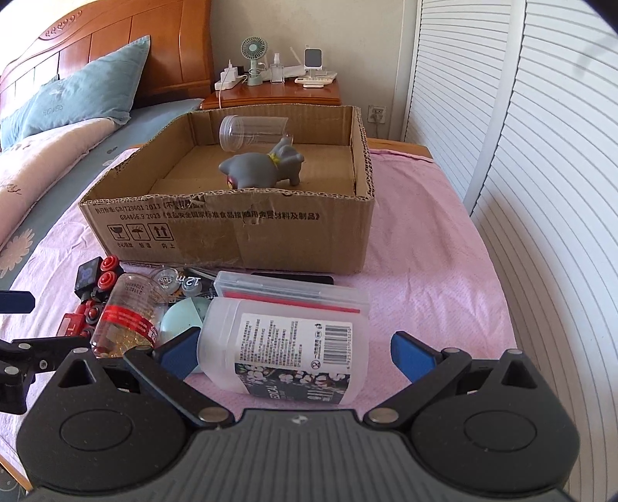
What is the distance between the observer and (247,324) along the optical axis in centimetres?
13.4

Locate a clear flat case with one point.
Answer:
(294, 294)

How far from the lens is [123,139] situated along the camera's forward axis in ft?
2.373

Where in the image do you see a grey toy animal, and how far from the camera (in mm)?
[263, 170], 258 mm

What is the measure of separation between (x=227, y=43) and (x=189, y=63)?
220 mm

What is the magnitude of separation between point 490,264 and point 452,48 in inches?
31.02

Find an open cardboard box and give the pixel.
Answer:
(232, 236)

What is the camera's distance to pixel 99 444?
3.8cm

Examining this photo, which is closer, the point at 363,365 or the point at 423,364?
the point at 423,364

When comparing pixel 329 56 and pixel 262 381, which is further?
pixel 329 56

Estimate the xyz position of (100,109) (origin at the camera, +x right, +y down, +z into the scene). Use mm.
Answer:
(-715, -558, 735)

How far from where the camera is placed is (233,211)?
195 millimetres

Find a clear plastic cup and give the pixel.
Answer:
(253, 131)

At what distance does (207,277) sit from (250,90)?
3.072 feet

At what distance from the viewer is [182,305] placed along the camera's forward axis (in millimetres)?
198

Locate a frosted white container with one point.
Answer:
(286, 348)

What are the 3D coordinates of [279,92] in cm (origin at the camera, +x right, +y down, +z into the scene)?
(-6.9, -59.6, 86.3)

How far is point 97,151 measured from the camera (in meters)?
0.683

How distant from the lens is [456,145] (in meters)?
0.697

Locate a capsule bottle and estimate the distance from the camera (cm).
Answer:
[128,324], 16.4 cm

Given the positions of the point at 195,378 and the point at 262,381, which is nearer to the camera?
the point at 262,381

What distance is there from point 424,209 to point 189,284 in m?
0.256

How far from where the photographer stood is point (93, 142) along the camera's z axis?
69.6 cm
